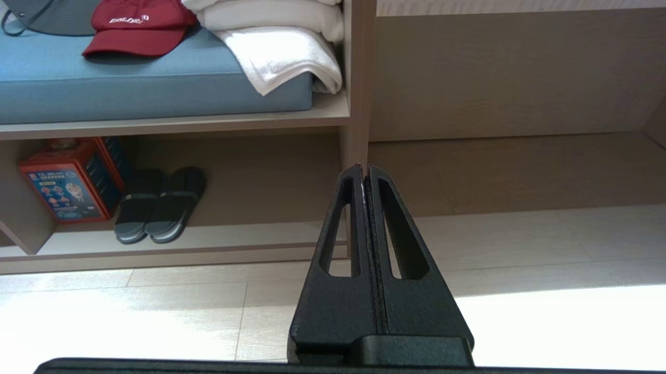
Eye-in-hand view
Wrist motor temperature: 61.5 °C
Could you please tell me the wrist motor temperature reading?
The wrist motor temperature reading is 61.5 °C.
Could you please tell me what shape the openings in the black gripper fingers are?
The openings are long and narrow, tapering towards the fingertips.
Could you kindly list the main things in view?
Red cap, dark hat, white folded cloths, blue cushion, dark slippers, orange-red boxes, wooden shelving, black gripper
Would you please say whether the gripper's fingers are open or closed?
The gripper's fingers are closed together.
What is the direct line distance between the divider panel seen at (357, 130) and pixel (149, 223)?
About 60.1 cm.
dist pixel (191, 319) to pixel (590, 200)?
About 118.0 cm.
